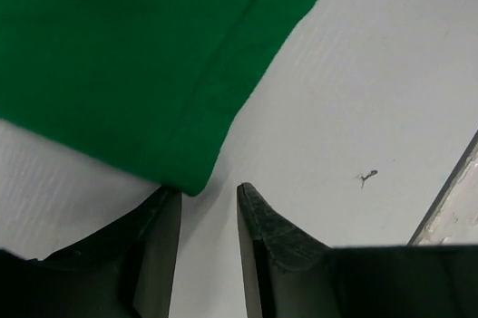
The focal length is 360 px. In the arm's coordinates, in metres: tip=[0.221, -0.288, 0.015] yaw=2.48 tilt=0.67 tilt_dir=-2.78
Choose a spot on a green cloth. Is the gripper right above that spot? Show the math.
Green cloth: pixel (121, 43)
Spot straight below the gripper: (208, 186)
Gap right in the image ≈ -0.030 m
Gap up in the image ≈ 0.059 m
Image right, in the arm's axes = (cos(yaw), sin(yaw)) = (cos(2.48), sin(2.48)) = (-0.789, 0.614)
Image up, in the arm's axes = (-sin(yaw), cos(yaw)) = (-0.614, -0.789)
Move = gap right · image right + gap up · image up = -0.030 · (-0.789, 0.614) + 0.059 · (-0.614, -0.789) = (-0.013, -0.065) m
New position = tip + move = (0.221, -0.288) + (-0.013, -0.065) = (0.208, -0.353) m
Distance to move = √((-0.013)² + (-0.065)²) = 0.066 m
Lined up (within 0.02 m)? 0.066 ≥ 0.02, so no
